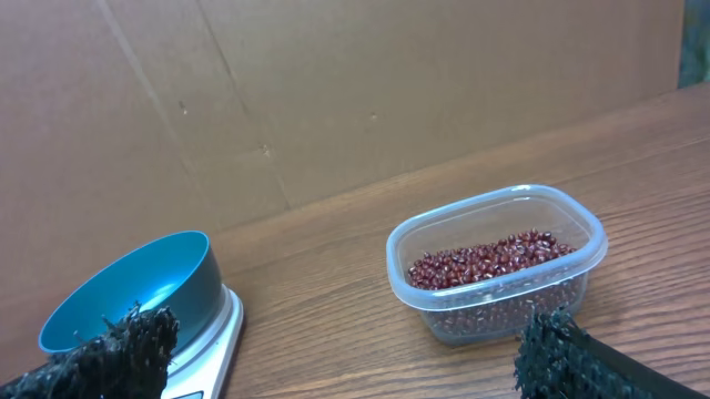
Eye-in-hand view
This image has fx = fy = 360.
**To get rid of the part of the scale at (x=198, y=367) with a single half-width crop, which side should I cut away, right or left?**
Left.

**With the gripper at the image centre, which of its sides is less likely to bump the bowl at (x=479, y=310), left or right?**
Left.

